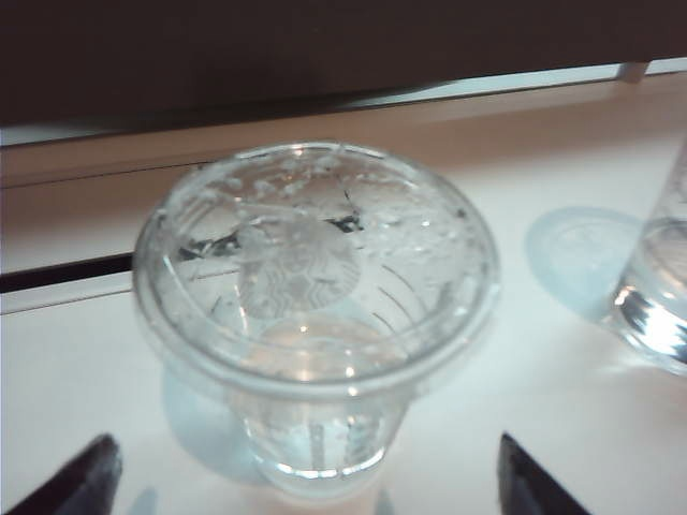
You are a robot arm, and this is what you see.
How far back from the lens is the surface at (619, 199) in meters? Leave out the unit.
=> 0.332
How much is the distance from the surface at (607, 68) to the surface at (84, 162) in meters? Leave out the unit.
=> 0.454
I want to know how far the surface at (607, 68) is from the camera. Measure in meters. Leave out the unit.
=> 0.460
Check whether the distance from the camera to the surface at (509, 143) is below 0.5 meters.
=> Yes.
How far is the surface at (307, 134) located from the surface at (509, 143) in meters? Leave out the unit.
=> 0.156
What's the camera's distance to the surface at (307, 134) in meters? Leave out the unit.
=> 0.371
Compute the depth of the surface at (607, 491) in camera coordinates. Measure in meters. Leave out the unit.
=> 0.191
How far apart are the surface at (576, 142) and the surface at (619, 199) in real space, point to point in meters? Leave out the unit.
=> 0.072
